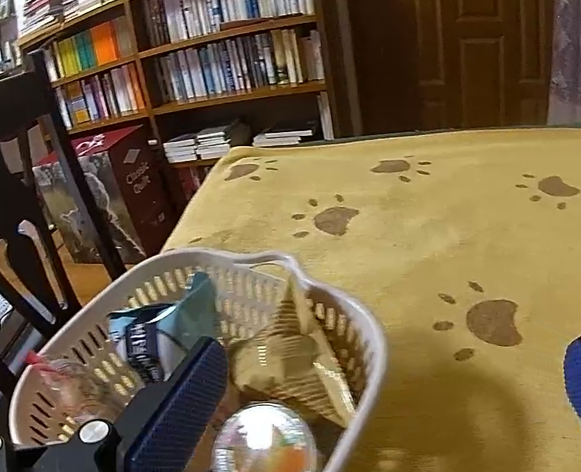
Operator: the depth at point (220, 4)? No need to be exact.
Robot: Roughly 1.5 meters.
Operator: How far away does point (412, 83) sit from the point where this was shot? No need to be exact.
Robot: Roughly 1.6 meters.
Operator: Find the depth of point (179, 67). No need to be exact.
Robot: Estimated at 1.7 meters.
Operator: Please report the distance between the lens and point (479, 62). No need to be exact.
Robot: About 1.4 meters from the camera.
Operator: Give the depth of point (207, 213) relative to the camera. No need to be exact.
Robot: Roughly 0.4 meters.
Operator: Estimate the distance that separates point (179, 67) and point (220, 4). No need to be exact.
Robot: The distance is about 0.3 meters.
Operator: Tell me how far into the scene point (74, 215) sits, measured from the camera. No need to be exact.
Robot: About 1.8 meters from the camera.
